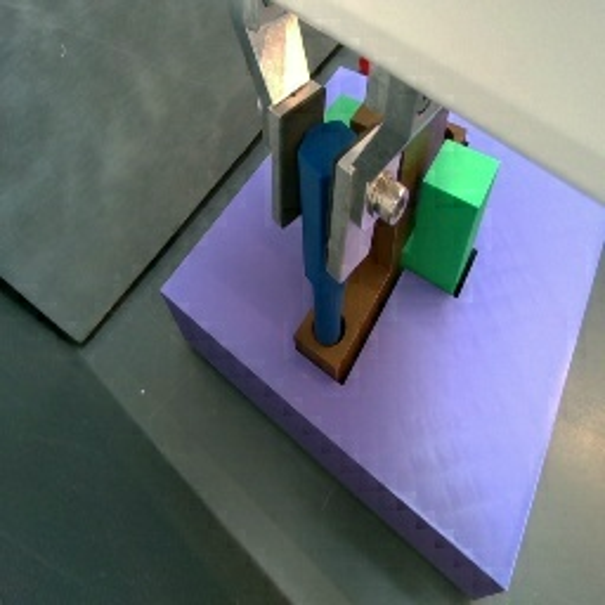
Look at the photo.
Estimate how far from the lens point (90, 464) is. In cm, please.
18.4 cm
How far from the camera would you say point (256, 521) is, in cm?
23.1 cm
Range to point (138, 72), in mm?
327 mm
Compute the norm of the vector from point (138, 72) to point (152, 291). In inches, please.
5.8 in
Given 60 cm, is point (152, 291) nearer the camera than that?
Yes
